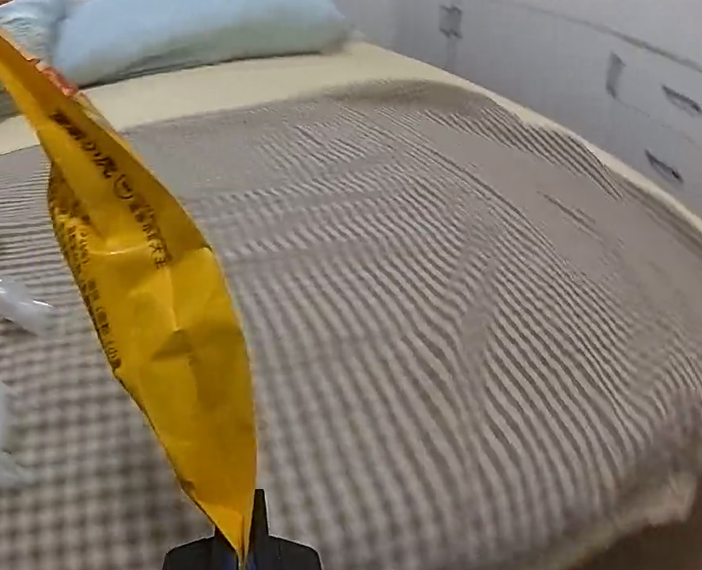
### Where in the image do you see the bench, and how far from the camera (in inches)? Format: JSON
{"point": null, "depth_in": null}

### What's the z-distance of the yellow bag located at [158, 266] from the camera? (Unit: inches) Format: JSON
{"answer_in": 3.9}

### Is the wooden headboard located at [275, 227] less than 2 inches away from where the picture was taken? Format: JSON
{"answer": null}

